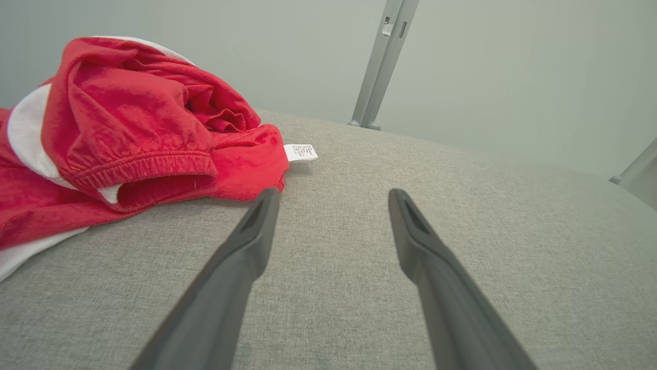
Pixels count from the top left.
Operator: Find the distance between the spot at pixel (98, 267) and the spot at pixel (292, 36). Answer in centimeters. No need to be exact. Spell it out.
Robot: sixty centimetres
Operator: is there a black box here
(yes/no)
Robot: no
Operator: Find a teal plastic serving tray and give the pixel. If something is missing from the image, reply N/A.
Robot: N/A
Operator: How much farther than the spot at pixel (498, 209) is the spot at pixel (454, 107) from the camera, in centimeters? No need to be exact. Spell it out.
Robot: forty-four centimetres
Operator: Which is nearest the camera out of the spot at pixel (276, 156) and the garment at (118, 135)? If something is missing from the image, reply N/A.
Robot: the garment at (118, 135)
